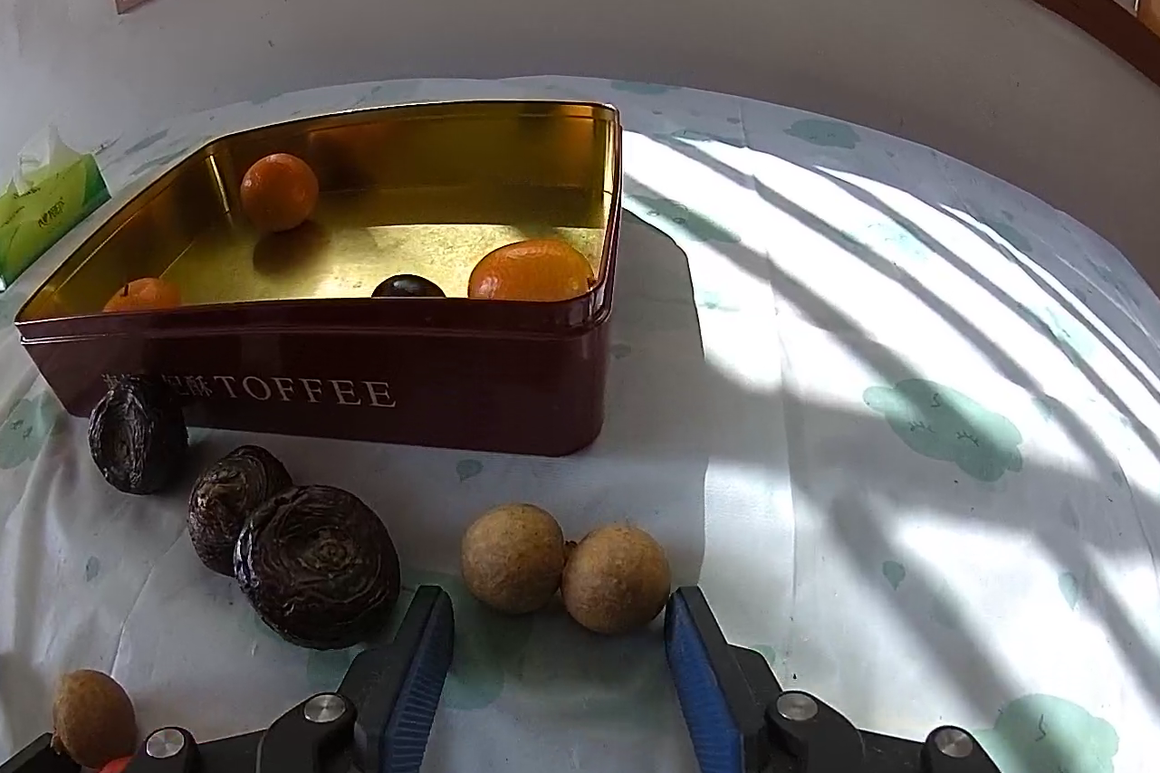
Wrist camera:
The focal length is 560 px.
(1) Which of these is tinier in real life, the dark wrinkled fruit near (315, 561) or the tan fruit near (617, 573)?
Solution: the tan fruit
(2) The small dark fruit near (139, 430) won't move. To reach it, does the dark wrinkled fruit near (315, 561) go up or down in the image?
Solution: up
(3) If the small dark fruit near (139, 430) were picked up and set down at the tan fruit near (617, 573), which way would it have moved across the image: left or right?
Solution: right
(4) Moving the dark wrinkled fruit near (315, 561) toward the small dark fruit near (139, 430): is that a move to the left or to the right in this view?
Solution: left
